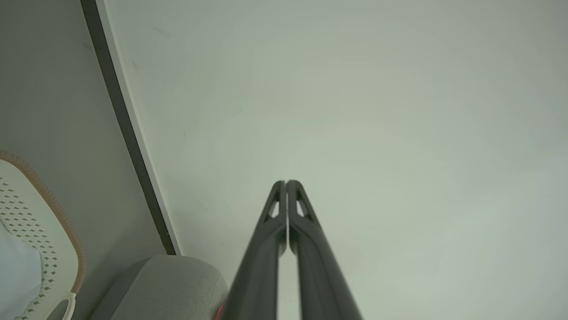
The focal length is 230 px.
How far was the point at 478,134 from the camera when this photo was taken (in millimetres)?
685

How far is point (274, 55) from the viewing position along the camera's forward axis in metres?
0.596

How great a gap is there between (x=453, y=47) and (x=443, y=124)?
0.698ft

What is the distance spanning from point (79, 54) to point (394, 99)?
829 millimetres

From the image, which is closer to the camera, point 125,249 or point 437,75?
point 437,75

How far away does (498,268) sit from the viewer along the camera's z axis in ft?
3.088

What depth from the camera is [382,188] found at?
776mm

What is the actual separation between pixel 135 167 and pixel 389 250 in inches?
39.39

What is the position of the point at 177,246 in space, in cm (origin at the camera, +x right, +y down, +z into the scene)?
(-43.7, 35.7, 90.6)

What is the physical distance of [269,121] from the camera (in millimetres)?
675

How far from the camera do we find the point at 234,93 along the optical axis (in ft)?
2.095

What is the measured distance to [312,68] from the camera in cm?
60.9

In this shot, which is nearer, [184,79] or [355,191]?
[184,79]

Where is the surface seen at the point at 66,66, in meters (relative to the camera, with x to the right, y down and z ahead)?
(-0.505, -0.217, 0.504)

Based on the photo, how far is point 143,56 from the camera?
597 millimetres

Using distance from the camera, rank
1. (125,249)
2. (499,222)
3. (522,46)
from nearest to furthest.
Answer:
(522,46)
(125,249)
(499,222)

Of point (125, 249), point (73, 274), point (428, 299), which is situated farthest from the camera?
point (428, 299)

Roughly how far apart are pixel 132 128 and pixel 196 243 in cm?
50.5

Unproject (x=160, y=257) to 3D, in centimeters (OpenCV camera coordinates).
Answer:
(-39.8, 31.5, 70.5)

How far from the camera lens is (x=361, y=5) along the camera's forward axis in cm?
54.5

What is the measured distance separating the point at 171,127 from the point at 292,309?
98.8cm

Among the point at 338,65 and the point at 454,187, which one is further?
the point at 454,187

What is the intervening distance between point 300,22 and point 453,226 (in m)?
0.889
